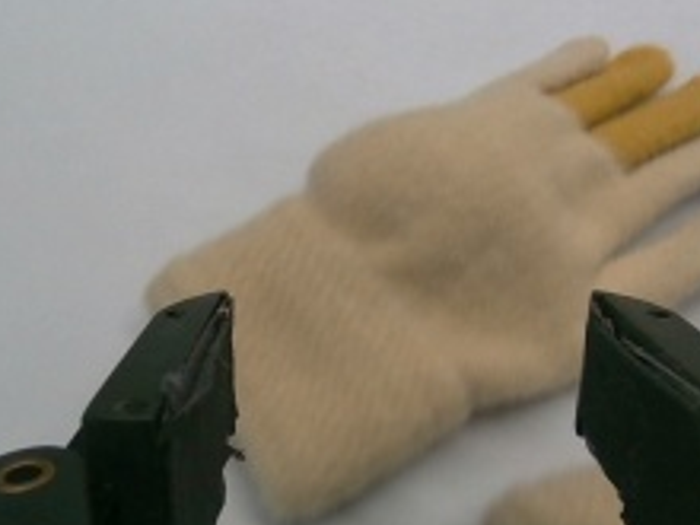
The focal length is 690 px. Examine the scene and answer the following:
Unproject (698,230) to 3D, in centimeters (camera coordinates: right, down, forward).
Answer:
(9.8, -0.9, 19.5)

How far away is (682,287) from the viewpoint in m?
0.19

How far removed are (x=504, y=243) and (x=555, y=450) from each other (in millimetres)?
52

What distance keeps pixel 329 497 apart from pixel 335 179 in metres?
0.08

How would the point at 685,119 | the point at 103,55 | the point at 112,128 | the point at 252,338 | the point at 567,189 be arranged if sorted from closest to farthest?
the point at 252,338
the point at 567,189
the point at 685,119
the point at 112,128
the point at 103,55

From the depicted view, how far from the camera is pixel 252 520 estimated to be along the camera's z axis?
15.4 cm

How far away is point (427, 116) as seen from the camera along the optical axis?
193mm

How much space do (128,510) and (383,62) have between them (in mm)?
216

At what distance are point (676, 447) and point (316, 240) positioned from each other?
113mm

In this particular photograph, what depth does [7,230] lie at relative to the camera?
0.21 meters

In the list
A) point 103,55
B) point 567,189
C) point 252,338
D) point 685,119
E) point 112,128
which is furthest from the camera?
point 103,55

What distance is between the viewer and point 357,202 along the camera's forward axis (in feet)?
0.59

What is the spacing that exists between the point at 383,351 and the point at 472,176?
0.05 meters

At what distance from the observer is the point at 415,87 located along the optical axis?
248 millimetres

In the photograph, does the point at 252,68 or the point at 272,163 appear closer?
the point at 272,163

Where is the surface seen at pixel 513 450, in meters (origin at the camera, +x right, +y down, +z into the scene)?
(0.039, 0.045, 0.163)

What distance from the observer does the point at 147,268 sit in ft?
0.66

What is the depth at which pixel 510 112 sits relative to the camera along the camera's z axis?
0.20 metres

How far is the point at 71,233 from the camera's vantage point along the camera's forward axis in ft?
0.69

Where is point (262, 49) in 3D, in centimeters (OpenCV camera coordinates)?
(-3.3, -8.0, 26.4)

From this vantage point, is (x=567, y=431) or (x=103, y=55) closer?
(x=567, y=431)

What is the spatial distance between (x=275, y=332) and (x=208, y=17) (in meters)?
0.17

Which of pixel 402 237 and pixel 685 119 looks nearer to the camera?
pixel 402 237
